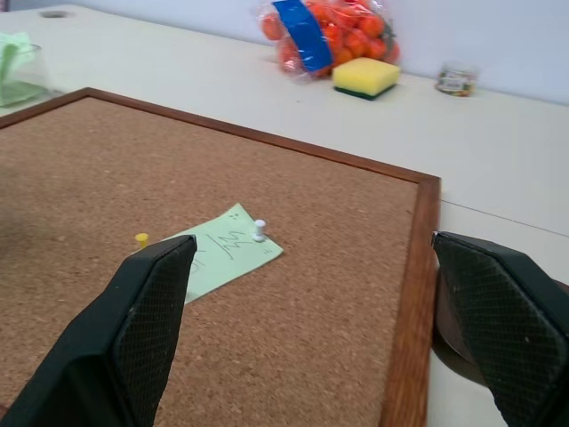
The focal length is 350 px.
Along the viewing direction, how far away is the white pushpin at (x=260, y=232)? 22.0 cm
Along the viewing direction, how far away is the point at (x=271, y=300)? 18.7 cm
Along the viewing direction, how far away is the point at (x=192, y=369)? 15.3 cm
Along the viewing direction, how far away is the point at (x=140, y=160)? 28.6 cm
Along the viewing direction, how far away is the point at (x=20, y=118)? 32.4 cm
